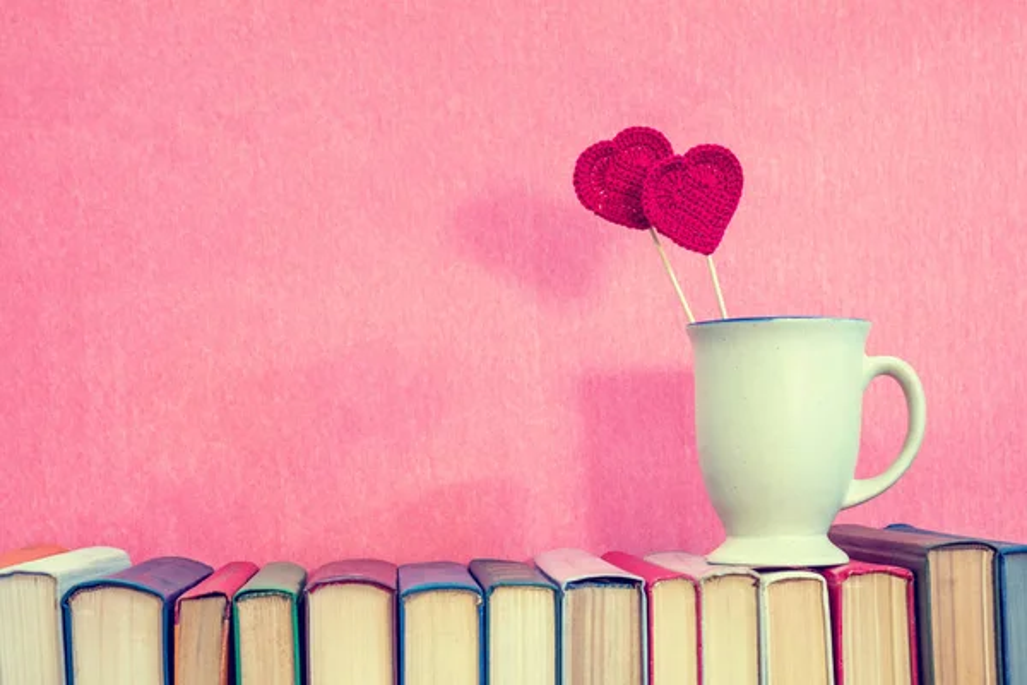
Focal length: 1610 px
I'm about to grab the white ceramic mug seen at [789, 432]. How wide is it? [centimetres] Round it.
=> 12
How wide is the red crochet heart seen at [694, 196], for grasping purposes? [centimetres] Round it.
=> 5
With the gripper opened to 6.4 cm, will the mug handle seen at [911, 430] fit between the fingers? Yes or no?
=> Yes.
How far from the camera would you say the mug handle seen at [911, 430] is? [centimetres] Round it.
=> 80
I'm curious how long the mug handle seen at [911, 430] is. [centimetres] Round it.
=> 7
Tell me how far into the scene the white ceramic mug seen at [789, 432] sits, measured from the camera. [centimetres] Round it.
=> 77
